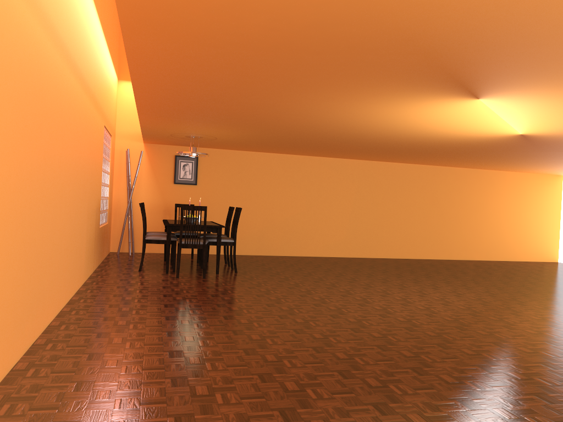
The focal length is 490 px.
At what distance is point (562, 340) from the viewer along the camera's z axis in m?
3.43

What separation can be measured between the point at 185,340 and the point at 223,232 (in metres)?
5.04

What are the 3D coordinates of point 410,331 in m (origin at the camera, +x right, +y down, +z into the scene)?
(0.92, 0.86, 3.46)

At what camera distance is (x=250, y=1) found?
209 cm

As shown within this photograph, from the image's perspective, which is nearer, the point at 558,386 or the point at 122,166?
the point at 558,386

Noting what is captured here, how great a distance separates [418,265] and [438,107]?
4.33 m

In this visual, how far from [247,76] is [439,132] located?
8.92 ft

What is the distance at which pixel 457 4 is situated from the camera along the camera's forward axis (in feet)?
6.58

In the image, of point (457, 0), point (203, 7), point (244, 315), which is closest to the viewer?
point (457, 0)

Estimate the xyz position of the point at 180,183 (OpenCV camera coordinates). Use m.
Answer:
(-1.61, -0.43, 7.74)

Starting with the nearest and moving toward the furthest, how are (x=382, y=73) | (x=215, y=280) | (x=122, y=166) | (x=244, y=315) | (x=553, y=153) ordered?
(x=382, y=73) < (x=244, y=315) < (x=215, y=280) < (x=553, y=153) < (x=122, y=166)

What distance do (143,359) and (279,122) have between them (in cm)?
313

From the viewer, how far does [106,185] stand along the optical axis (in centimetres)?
657

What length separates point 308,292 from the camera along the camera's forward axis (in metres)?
4.83

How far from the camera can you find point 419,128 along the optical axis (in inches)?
199

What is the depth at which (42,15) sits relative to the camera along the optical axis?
2.63 m

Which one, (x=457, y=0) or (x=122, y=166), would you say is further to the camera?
(x=122, y=166)

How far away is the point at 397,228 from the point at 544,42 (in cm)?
651

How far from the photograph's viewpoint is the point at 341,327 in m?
3.47

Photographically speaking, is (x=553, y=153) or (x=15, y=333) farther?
(x=553, y=153)

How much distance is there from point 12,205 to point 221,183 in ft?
18.8

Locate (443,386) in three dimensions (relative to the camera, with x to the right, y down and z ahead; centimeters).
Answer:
(80, 86, 240)

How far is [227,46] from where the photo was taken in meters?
2.71
